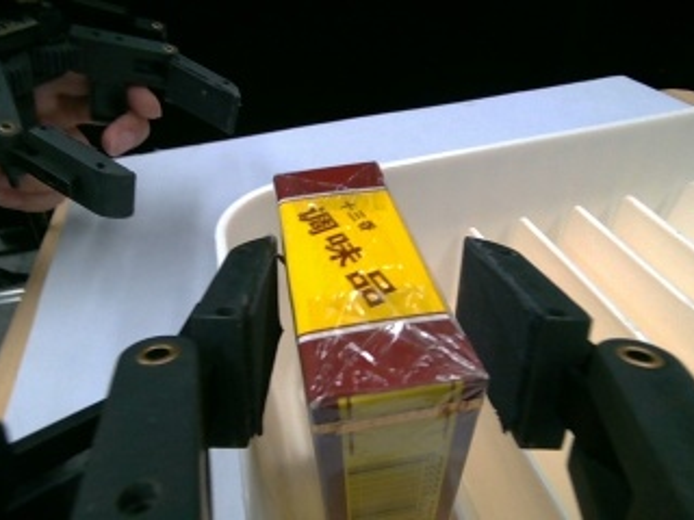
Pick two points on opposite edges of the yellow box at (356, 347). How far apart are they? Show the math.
True span ≈ 2.6 cm
Edges: (299, 357), (460, 331)
Span in pixels = sqrt((460 - 299)^2 + (357 - 331)^2) = 163 px
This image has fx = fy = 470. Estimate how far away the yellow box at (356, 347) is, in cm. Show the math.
Distance = focal length * true span / span in pixels = 470 * 2.6 / 163 = 7.5 cm
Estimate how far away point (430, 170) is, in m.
0.163
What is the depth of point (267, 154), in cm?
36.2
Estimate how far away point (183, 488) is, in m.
0.047
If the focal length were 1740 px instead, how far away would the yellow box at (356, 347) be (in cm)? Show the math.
Distance = focal length * true span / span in pixels = 1740 * 2.6 / 163 = 27.8 cm
